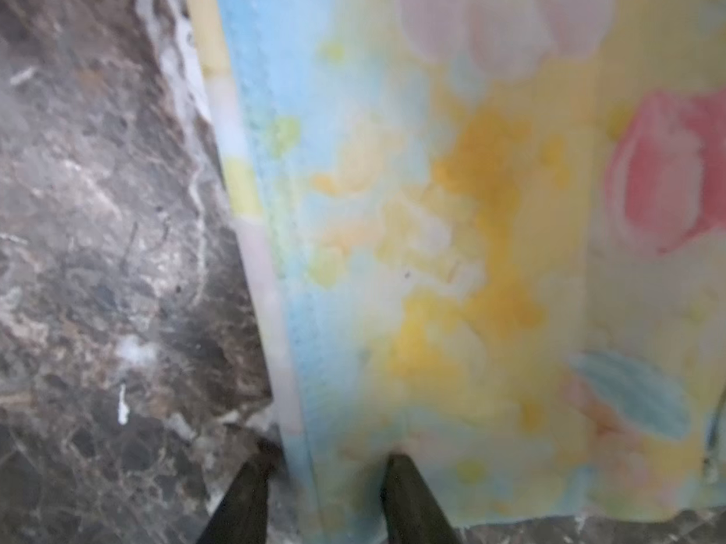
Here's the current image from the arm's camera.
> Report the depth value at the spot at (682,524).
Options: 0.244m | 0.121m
0.121m
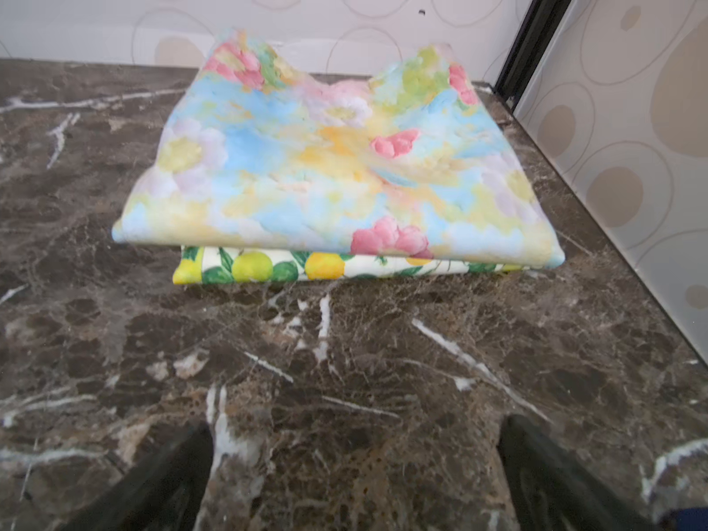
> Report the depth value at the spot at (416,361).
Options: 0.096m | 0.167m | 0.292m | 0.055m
0.167m
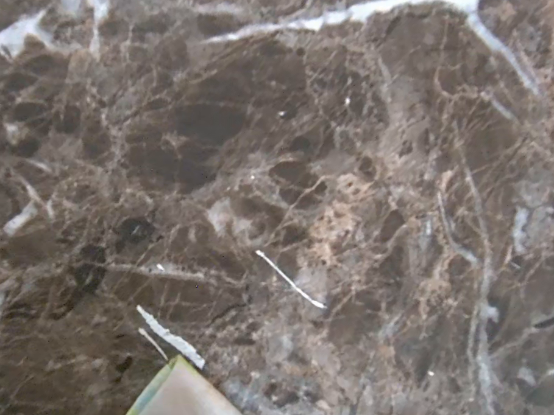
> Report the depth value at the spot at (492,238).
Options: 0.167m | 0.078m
0.167m
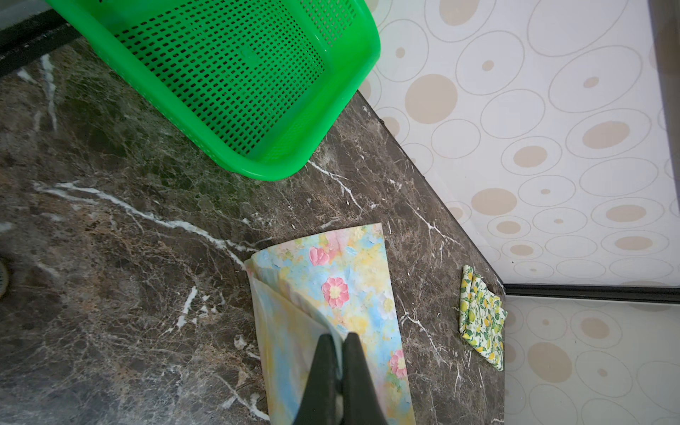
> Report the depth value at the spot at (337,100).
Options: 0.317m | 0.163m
0.317m
